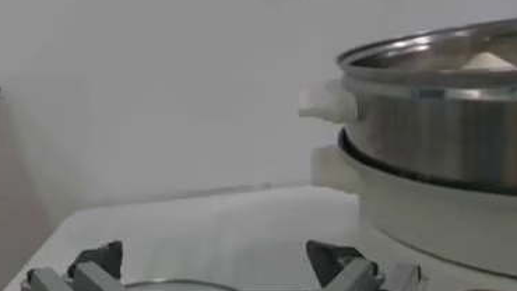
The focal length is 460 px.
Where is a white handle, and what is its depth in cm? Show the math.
Location: (329, 104)
Endpoints: (301, 102), (355, 102)
Size in pixels = 355 - 301 = 54 px
Physical size ≈ 4.3 cm
Depth = focal length · physical size / size in pixels = 460 · 4.3 / 54 = 36.6 cm
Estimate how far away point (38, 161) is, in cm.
74.3
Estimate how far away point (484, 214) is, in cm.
27.2
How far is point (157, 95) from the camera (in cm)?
69.5
